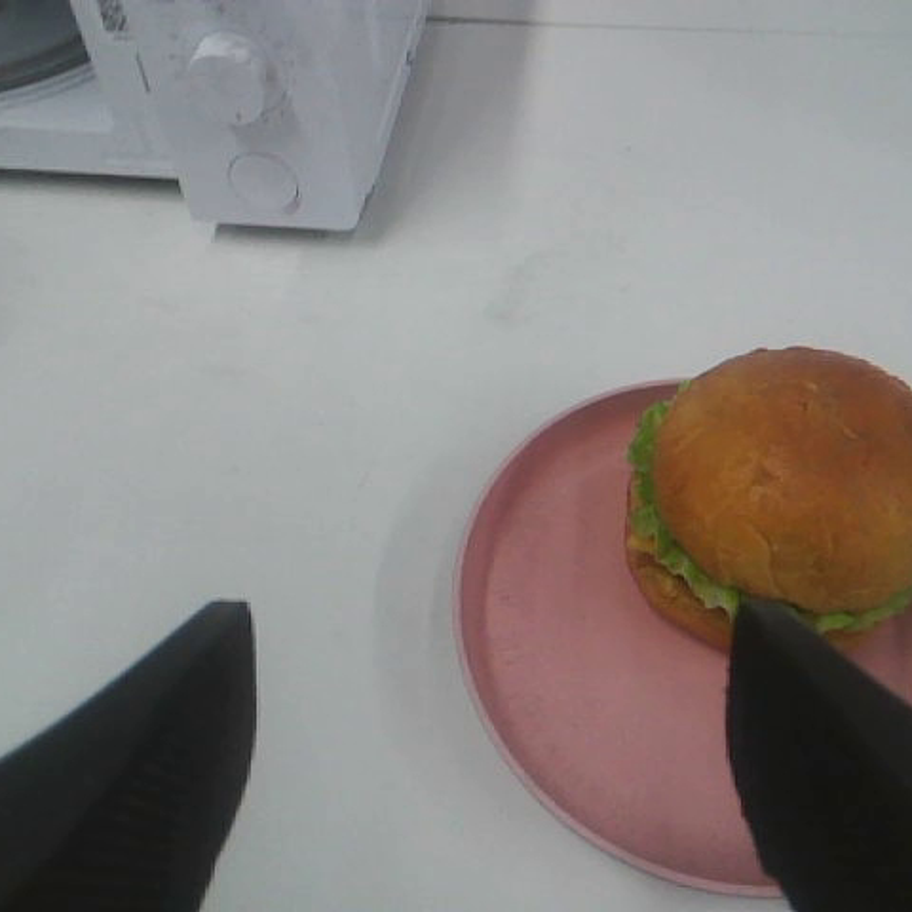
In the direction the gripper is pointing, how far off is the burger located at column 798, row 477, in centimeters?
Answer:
17.0
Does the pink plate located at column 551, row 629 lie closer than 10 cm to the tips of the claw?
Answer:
No
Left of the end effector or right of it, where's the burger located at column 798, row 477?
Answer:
right
